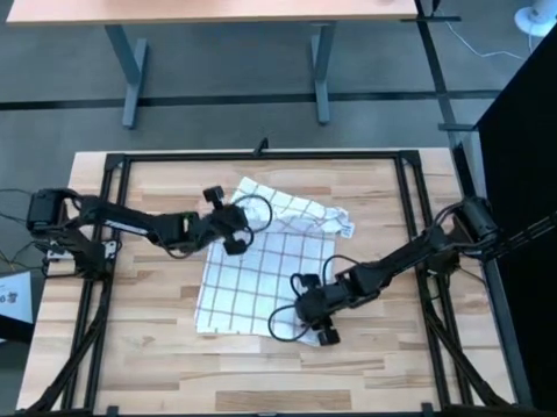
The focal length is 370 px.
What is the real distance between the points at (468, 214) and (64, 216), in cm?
76.3
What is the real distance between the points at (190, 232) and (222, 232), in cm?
7.5
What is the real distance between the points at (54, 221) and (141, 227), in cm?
15.7
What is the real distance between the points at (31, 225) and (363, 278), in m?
0.66
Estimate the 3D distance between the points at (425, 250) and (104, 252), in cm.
74.2
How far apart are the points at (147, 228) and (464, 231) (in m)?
0.62
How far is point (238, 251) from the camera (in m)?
0.94
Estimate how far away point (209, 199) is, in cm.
92.6
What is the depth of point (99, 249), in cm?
90.4
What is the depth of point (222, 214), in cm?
81.7
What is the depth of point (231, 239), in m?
0.95
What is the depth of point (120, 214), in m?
0.73
